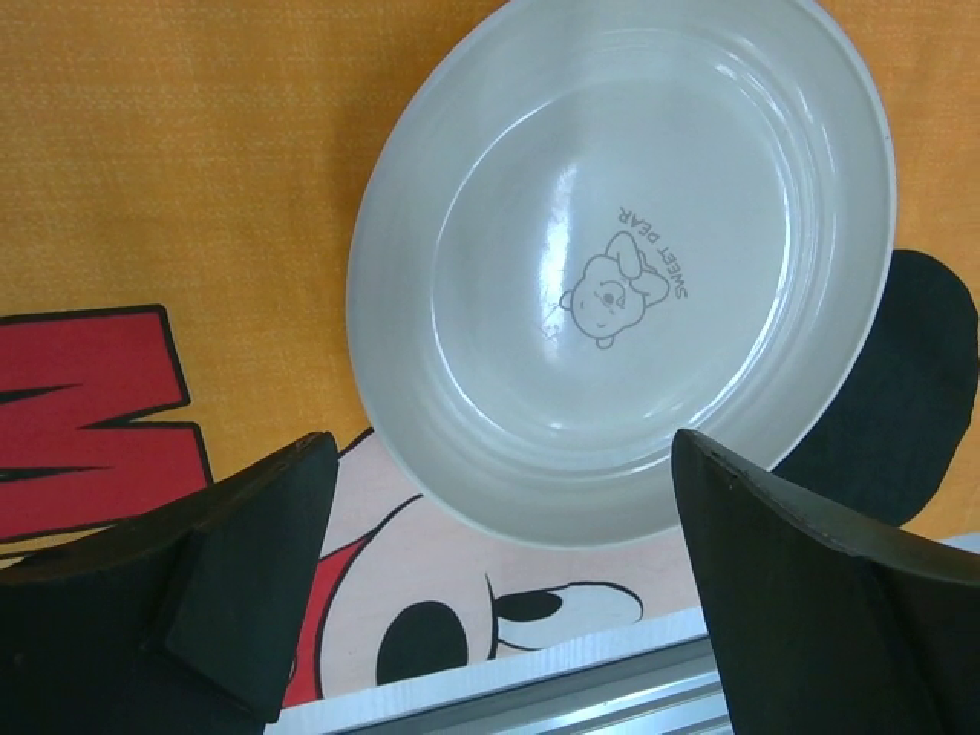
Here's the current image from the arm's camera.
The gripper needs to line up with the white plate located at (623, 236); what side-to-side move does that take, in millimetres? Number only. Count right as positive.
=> 42
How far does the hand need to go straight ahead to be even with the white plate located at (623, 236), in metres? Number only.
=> 0.089
